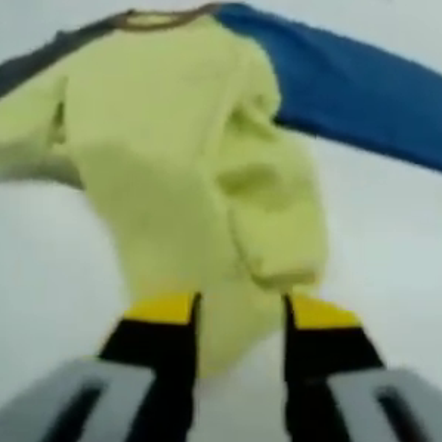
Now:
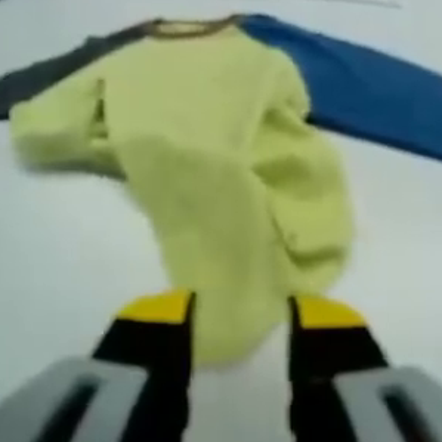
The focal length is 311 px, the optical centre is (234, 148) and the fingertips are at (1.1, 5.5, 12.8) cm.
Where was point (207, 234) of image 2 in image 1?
[165, 251]
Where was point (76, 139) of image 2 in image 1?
[36, 144]
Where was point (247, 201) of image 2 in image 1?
[208, 215]
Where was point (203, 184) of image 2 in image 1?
[162, 194]
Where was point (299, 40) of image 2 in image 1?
[276, 31]
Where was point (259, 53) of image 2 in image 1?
[230, 46]
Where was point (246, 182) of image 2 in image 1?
[207, 193]
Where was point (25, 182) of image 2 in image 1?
out of view
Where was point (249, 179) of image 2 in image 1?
[210, 190]
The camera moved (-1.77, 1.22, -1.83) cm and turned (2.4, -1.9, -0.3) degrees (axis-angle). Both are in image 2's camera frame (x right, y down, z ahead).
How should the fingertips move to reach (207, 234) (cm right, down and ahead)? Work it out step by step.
Same point in image 1: (165, 251)
Lens distortion: too large to triangulate
Depth ≈ 17.9 cm
Right of the camera ≈ -1.6 cm
Down from the camera ≈ 5.1 cm
Offset = (right, down, depth) − fingertips = (-1.6, 5.1, 17.9) − (1.1, 5.5, 12.8) = (-2.7, -0.4, 5.1) cm
Between the fingers? no
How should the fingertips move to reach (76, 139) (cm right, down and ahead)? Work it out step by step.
Same point in image 1: (36, 144)
Lens distortion: too large to triangulate
Depth ≈ 23.2 cm
Right of the camera ≈ -13.0 cm
Down from the camera ≈ -0.8 cm
Offset = (right, down, depth) − fingertips = (-13.0, -0.8, 23.2) − (1.1, 5.5, 12.8) = (-14.1, -6.3, 10.4) cm
Between the fingers? no
